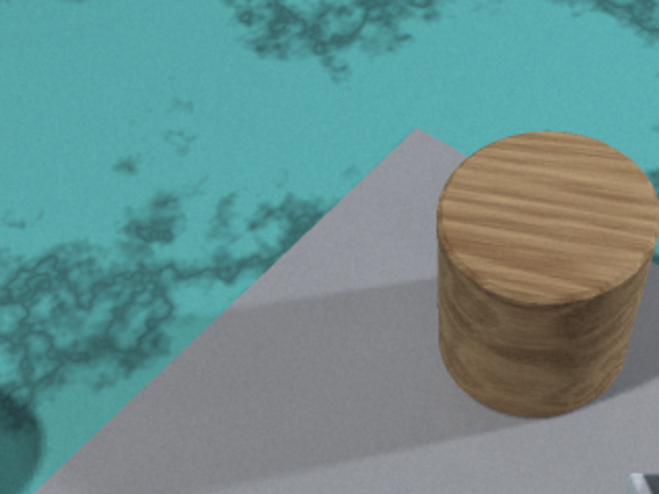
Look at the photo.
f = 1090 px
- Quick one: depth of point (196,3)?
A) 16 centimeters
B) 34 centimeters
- B) 34 centimeters
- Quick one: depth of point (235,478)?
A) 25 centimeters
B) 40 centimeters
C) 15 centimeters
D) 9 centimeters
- A) 25 centimeters
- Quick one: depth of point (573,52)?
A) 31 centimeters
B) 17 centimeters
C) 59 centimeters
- A) 31 centimeters
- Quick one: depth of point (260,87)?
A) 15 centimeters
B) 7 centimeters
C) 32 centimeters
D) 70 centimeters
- C) 32 centimeters
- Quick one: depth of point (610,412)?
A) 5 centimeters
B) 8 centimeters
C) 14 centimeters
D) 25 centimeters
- D) 25 centimeters
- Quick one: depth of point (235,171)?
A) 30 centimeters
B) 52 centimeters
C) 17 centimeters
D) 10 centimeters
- A) 30 centimeters
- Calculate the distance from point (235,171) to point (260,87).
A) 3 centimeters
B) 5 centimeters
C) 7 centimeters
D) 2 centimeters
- A) 3 centimeters
